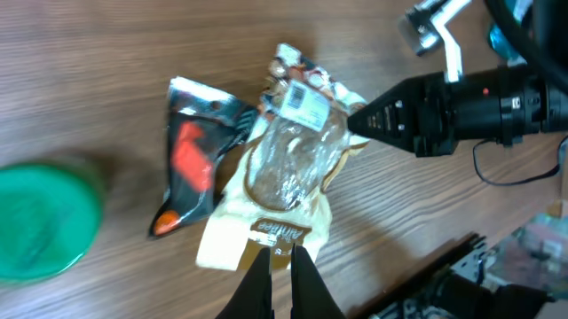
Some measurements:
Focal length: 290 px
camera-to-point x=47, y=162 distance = 8.8 in
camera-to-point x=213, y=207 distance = 10.4 in
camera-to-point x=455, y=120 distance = 9.2 in
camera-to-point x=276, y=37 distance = 11.8 in
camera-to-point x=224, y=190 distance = 11.2 in
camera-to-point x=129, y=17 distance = 9.3 in
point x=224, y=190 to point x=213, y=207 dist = 1.0 in
